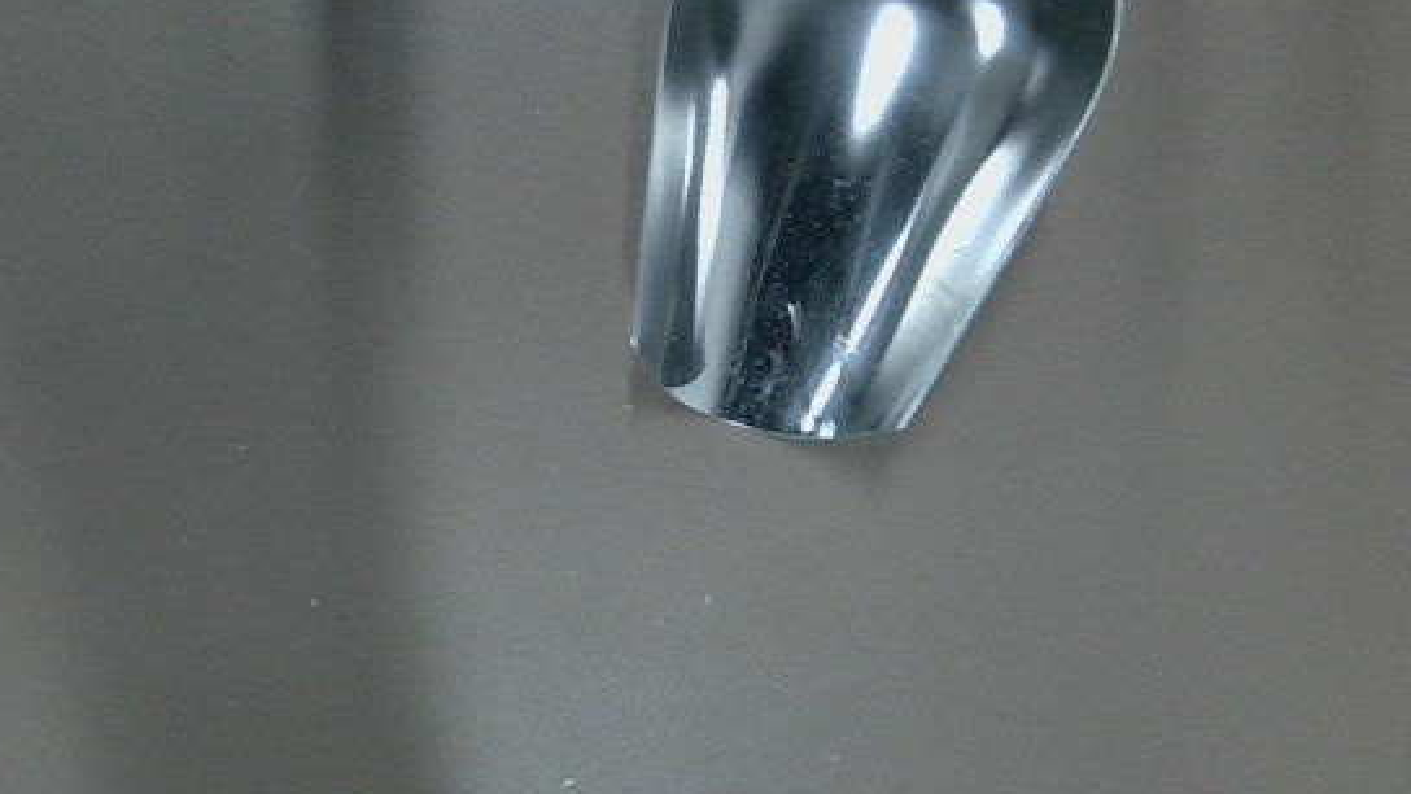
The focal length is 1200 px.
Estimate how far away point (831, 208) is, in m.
0.28
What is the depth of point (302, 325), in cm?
30.4
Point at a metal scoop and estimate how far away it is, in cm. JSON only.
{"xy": [880, 123], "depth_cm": 27.9}
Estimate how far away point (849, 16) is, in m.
0.28
